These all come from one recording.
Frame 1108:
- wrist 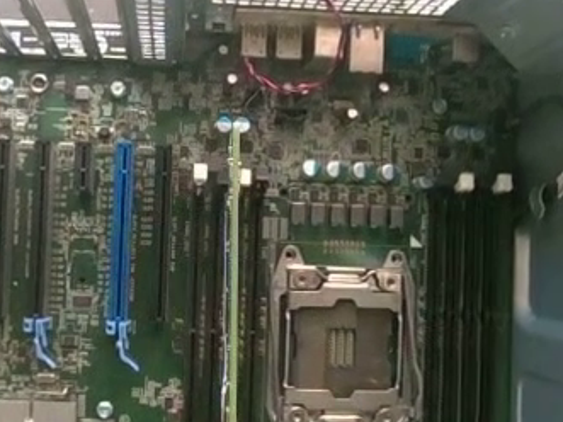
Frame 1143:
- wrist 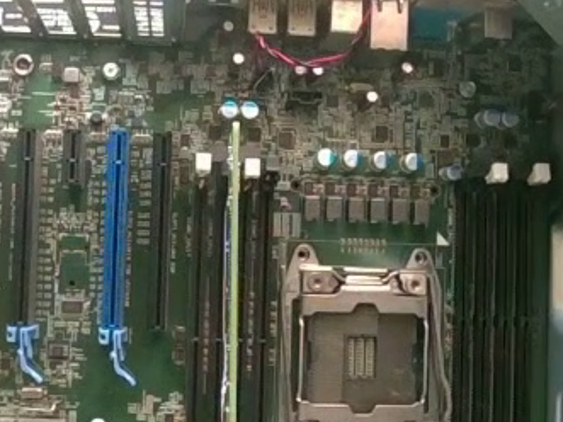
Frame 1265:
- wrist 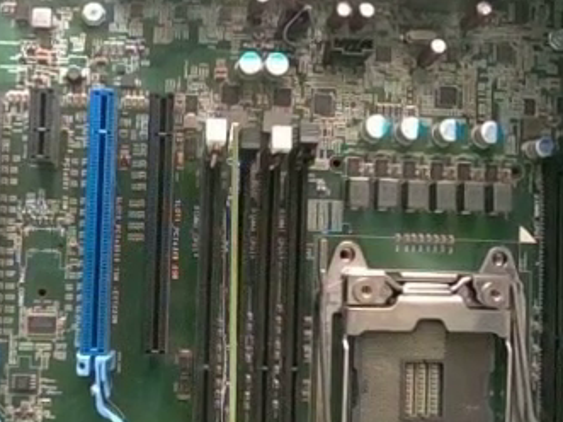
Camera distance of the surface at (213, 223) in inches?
From where the picture was taken, the surface at (213, 223) is about 9.3 in away.
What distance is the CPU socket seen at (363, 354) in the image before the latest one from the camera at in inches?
The scene depth at the CPU socket seen at (363, 354) in the image before the latest one is 12.6 in.
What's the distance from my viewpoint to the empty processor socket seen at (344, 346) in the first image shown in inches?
Relative to the camera, the empty processor socket seen at (344, 346) in the first image shown sits at a depth of 13.9 in.
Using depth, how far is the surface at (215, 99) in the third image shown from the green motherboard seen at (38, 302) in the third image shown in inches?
The distance separating the surface at (215, 99) in the third image shown and the green motherboard seen at (38, 302) in the third image shown is roughly 3.8 in.
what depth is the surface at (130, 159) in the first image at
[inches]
Along the camera's viewing axis, the surface at (130, 159) in the first image is 13.2 in out.
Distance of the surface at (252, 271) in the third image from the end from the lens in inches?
The surface at (252, 271) in the third image from the end is at a depth of 13.7 in.
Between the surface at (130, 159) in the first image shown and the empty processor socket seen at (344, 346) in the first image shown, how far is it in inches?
The distance separating the empty processor socket seen at (344, 346) in the first image shown and the surface at (130, 159) in the first image shown is roughly 5.8 in.
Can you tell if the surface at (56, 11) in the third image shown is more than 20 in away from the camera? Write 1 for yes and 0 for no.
0
